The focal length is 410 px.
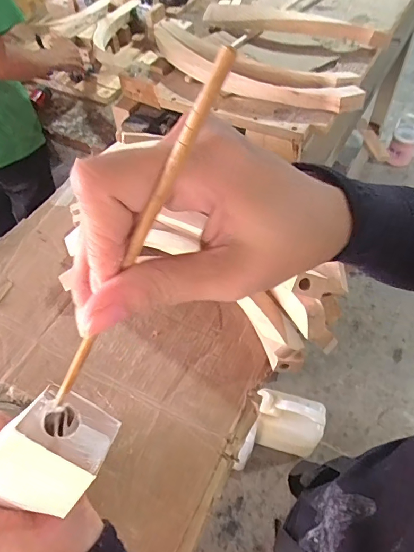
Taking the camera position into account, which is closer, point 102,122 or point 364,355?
point 102,122

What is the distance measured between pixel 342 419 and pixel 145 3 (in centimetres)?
148.3

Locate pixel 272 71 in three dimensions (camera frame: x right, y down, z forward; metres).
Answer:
(0.131, -0.408, 0.811)

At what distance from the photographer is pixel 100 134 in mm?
1088

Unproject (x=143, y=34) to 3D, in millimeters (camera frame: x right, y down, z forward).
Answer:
(-209, -793, 1338)

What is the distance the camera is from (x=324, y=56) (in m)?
0.91

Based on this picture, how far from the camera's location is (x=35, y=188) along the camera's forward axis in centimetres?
116.2

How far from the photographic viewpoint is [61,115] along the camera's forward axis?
1154 mm

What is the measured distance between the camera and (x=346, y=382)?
1425 mm

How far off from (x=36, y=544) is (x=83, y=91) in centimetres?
123.4

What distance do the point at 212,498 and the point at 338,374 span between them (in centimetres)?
97.6

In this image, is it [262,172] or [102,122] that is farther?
[102,122]

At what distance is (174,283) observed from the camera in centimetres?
15.8

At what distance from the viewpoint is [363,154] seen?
2069mm

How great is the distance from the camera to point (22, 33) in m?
1.17

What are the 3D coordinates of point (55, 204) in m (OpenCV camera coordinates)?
(-0.346, -0.163, 0.928)

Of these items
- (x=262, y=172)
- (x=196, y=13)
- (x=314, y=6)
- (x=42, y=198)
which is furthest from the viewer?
(x=196, y=13)

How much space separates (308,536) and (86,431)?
0.32 metres

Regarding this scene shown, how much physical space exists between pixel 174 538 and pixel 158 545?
0.071 feet

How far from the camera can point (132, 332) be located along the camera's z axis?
72.9 centimetres

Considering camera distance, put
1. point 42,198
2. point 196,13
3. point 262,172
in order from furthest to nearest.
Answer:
point 196,13
point 42,198
point 262,172

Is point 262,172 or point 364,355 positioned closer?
point 262,172

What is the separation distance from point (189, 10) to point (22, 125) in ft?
2.51
